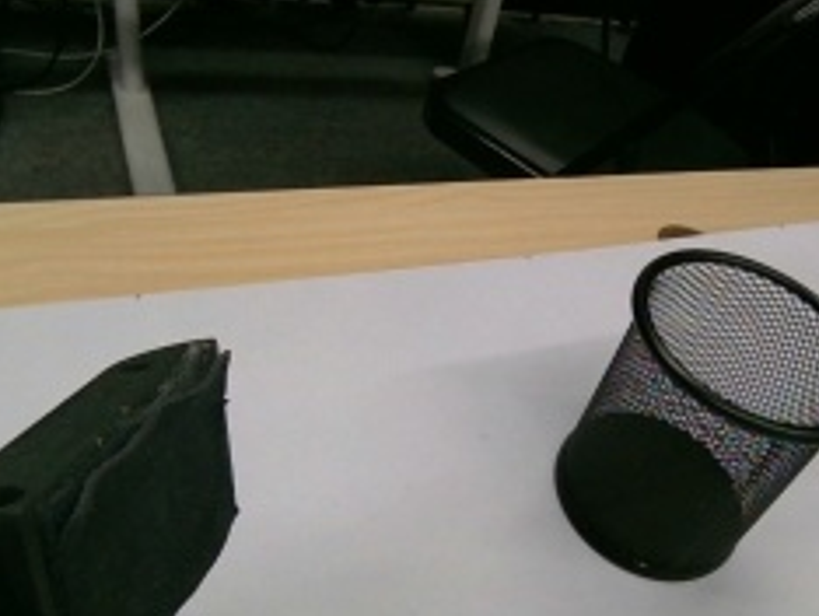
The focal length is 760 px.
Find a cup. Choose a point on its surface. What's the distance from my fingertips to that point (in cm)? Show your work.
Where the fingertips would meet: pixel (570, 391), depth ≈ 11.2 cm
Cup: pixel (659, 477), depth ≈ 26.9 cm
Ahead = object depth - fingertip depth = 26.9 - 11.2 = 15.7 cm
Right of the fingertips ≈ 4.5 cm
Down from the fingertips ≈ 3.3 cm
Distance = √(ahead² + right² + down²) = √(15.7² + 4.5² + 3.3²) = 16.7 cm
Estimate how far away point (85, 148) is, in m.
1.42
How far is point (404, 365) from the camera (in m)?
0.34
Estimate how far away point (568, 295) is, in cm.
41.1
